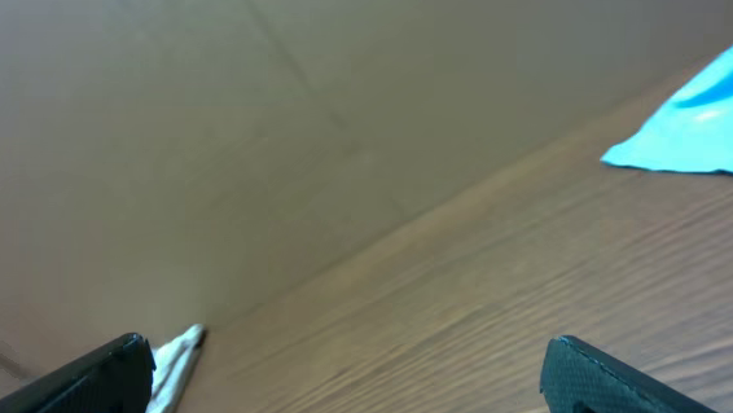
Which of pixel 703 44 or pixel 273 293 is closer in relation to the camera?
pixel 703 44

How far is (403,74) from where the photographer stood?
557 mm

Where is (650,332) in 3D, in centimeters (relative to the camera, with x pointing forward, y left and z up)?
(29.7, -19.6, -8.7)

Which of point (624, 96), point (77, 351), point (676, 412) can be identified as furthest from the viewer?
point (77, 351)

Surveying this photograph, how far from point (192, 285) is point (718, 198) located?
72.8cm

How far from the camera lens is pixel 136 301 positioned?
764 millimetres

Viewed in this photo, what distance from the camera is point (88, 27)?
0.539m

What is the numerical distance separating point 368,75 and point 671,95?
0.361 metres

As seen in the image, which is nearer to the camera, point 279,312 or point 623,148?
point 623,148

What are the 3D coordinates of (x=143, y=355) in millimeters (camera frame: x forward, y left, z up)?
(90, 49, -33)

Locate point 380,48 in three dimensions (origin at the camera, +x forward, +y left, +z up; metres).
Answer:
(0.544, -0.017, 0.205)

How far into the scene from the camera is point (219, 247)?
2.292 ft

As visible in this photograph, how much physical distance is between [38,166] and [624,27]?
0.860m

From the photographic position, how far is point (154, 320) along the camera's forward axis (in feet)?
2.573

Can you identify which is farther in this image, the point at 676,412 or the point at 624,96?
the point at 624,96

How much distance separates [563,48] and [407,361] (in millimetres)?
424

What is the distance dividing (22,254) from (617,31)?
0.997 meters

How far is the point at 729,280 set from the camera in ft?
0.963

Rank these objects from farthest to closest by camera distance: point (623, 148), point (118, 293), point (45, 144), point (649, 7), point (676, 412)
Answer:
1. point (118, 293)
2. point (45, 144)
3. point (649, 7)
4. point (623, 148)
5. point (676, 412)

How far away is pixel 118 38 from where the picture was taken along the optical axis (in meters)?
0.545

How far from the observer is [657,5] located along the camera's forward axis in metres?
0.508

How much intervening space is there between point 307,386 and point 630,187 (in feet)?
1.322

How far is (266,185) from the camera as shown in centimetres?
64.0
